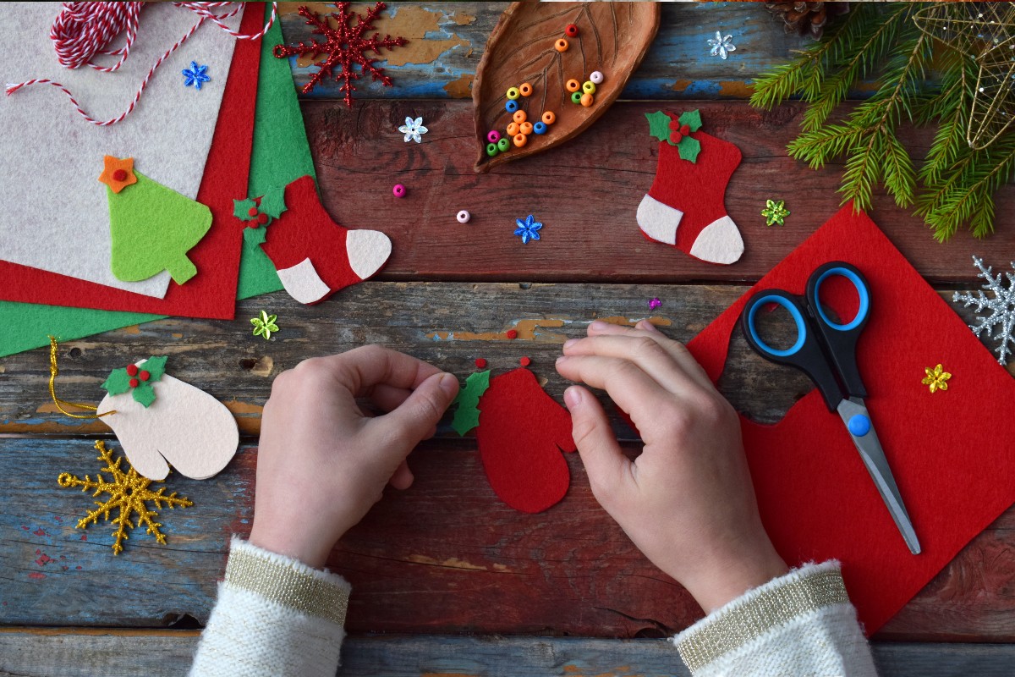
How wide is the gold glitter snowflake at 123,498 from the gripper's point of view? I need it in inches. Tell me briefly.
The breadth of the gold glitter snowflake at 123,498 is about 2.4 in.
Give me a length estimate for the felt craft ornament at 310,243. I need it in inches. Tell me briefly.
Tip to tip, the felt craft ornament at 310,243 measures about 3.4 in.
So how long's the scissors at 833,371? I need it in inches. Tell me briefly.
The true length of the scissors at 833,371, not its pixel size, is 6.3 in.
